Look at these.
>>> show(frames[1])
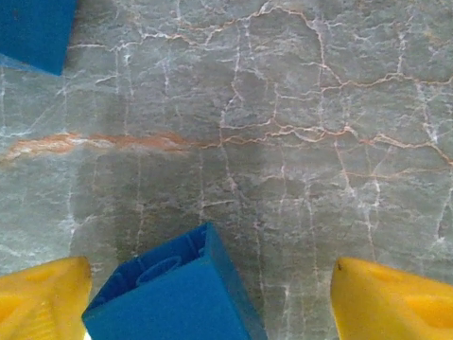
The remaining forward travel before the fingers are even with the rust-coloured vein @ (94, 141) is 3 cm.
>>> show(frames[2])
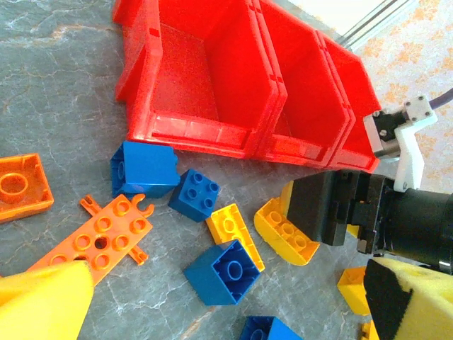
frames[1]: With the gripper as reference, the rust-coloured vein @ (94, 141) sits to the left.
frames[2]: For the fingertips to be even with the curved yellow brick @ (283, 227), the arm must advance 15 cm.
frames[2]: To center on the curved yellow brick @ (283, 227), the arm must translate right.
